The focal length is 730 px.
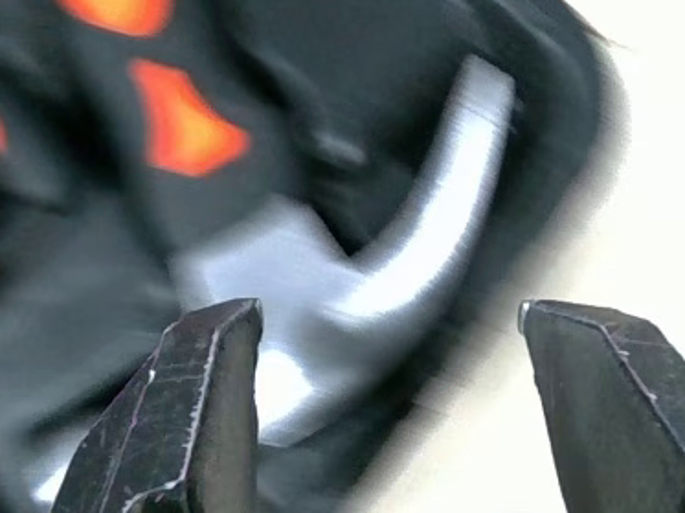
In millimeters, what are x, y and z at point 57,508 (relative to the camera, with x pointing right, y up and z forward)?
(-25, -22, 61)

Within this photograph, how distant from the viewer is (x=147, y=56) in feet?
0.471

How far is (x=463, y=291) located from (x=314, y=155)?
0.037m

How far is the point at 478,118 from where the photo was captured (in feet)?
0.448

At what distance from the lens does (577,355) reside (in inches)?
3.40

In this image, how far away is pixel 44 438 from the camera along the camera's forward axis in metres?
0.127

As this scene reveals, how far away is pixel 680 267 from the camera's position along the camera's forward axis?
141 millimetres

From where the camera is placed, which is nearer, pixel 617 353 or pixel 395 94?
pixel 617 353

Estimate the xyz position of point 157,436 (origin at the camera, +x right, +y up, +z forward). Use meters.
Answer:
(-0.017, -0.016, 0.065)

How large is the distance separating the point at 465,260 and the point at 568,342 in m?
0.041

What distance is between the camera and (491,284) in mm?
133

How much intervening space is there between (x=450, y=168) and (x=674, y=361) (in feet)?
0.219

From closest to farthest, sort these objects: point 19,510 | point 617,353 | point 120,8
1. point 617,353
2. point 19,510
3. point 120,8

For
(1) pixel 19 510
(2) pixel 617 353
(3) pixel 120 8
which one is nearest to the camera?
(2) pixel 617 353

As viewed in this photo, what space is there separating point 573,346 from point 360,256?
1.93 inches

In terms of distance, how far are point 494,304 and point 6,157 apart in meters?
0.099

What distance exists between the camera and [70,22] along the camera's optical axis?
14.7 centimetres

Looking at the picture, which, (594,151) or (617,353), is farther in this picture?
(594,151)

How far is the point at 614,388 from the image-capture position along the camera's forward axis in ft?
0.247

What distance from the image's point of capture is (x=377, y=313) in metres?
0.124

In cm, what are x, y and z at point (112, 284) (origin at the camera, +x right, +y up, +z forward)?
(-4.2, -0.5, 13.4)
